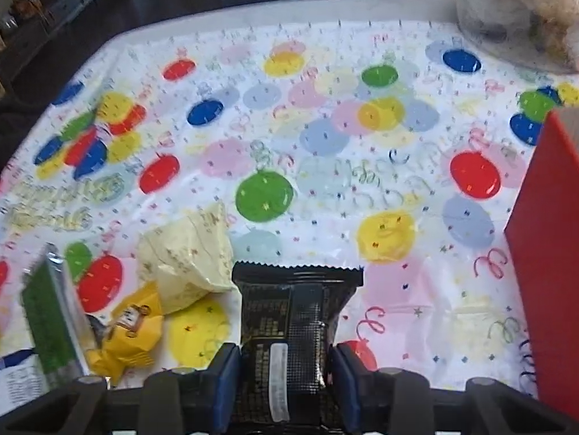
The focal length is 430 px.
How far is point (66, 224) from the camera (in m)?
0.34
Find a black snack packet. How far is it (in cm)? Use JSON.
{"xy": [291, 339], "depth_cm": 13.6}
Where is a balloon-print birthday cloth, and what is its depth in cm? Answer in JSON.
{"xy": [325, 138], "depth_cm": 35.6}
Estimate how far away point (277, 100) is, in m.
0.40
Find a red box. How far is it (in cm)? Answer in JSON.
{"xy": [578, 276], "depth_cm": 17.1}
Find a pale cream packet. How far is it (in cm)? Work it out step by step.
Location: (187, 258)
Edges: (140, 277), (230, 242)
Span in pixels = sqrt((230 - 140)**2 + (277 - 242)**2) = 97 px
True span ~ 6.1 cm
Distance = focal length * true span / span in pixels = 430 * 6.1 / 97 = 27.0 cm
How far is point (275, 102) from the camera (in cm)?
39.8
